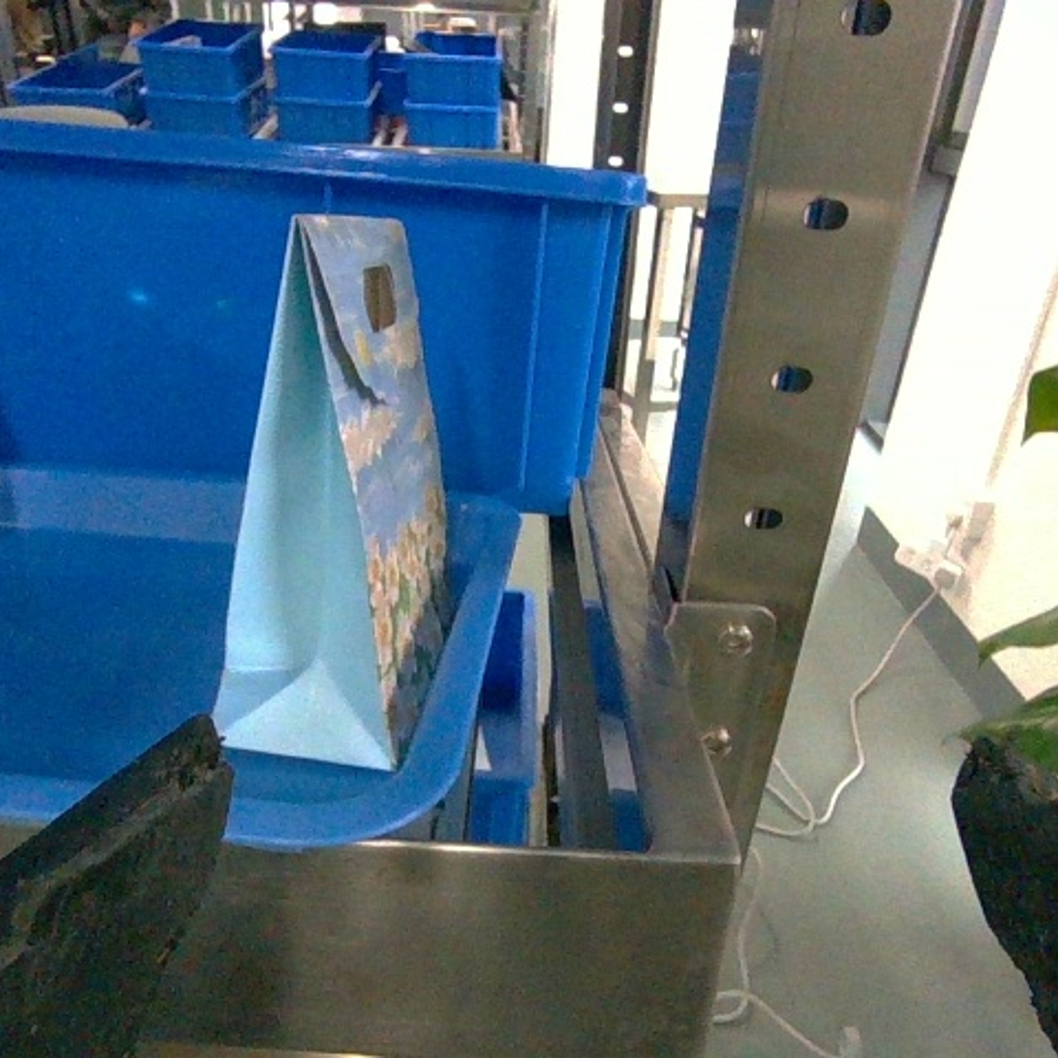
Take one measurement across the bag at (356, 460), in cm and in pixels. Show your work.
Real size ≈ 17.5 cm
Edge pixels: (317, 758), (388, 218)
Size in pixels = sqrt((388 - 317)^2 + (758 - 218)^2) = 545 px
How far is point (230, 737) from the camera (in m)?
0.259
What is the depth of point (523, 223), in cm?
40.7
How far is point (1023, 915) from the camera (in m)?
0.088
